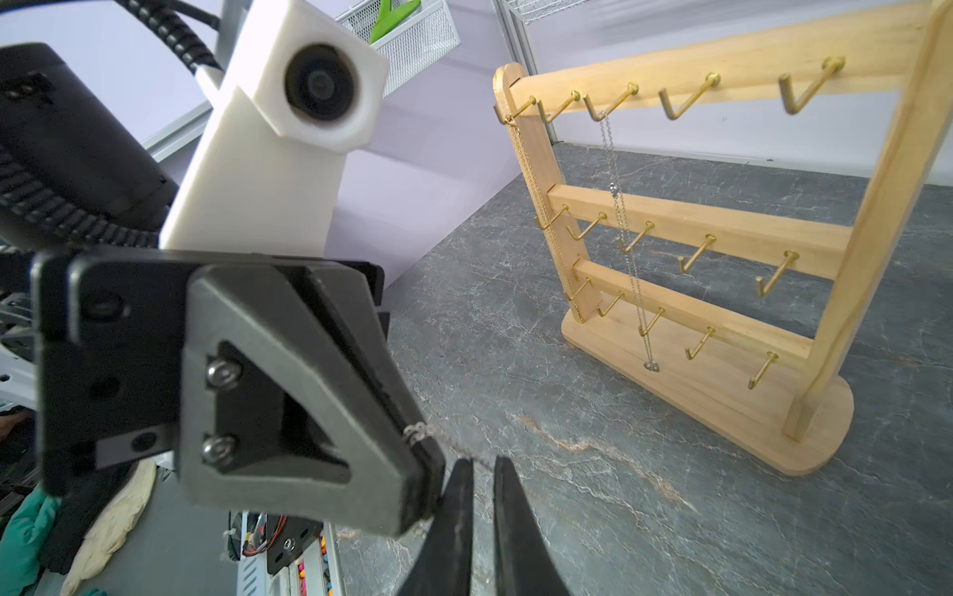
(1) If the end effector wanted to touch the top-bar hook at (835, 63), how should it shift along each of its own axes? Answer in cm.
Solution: right: 12.7, up: 10.2, forward: 7.9
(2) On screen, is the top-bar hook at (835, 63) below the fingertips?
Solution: no
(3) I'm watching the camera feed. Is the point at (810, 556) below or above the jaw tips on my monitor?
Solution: below
